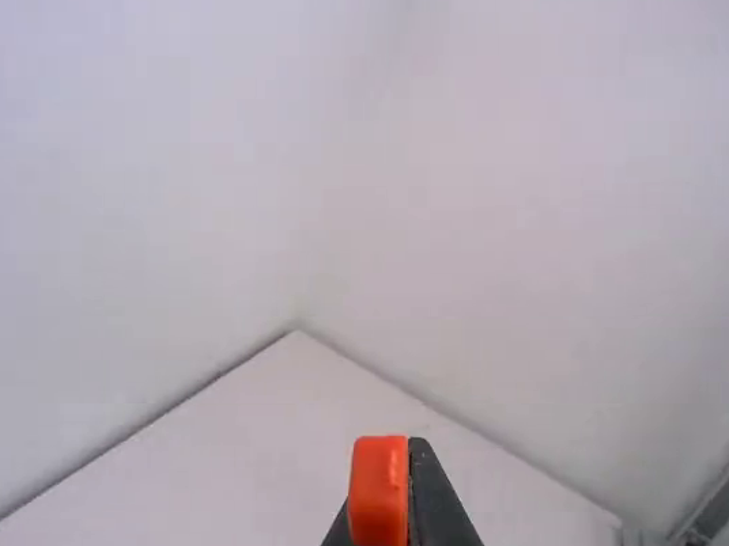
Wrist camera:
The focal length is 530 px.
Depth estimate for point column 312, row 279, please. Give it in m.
Roughly 1.047 m from the viewpoint.
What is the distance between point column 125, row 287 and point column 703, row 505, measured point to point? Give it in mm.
roughly 906 mm
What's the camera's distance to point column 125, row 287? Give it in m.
It's roughly 0.575 m from the lens.
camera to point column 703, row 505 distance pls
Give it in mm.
Around 810 mm.
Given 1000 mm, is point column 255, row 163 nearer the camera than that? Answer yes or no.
Yes.
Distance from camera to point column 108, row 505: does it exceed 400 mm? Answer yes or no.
Yes.
